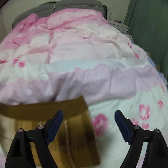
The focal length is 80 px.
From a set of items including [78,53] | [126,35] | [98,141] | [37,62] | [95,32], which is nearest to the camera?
[98,141]

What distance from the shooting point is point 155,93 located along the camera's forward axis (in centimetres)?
25.9

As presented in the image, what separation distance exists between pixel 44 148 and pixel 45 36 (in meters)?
0.466

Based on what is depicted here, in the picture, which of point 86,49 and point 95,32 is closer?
point 86,49

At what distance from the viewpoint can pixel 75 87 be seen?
20.9 centimetres

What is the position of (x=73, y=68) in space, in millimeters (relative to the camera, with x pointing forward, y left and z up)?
(207, 29, 42)

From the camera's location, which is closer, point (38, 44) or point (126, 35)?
point (38, 44)

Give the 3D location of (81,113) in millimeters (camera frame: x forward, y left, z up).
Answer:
(219, 9, -86)

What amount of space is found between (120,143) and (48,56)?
415 mm

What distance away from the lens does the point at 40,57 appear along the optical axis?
0.887 ft

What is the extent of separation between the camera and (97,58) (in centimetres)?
25.9

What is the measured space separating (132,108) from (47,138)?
0.880ft

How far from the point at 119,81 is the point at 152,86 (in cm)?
21.6

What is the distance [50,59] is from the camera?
0.289 meters

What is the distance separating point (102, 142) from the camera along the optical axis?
18.8 cm

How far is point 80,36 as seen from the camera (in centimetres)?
32.0

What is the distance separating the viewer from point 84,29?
34.6 centimetres
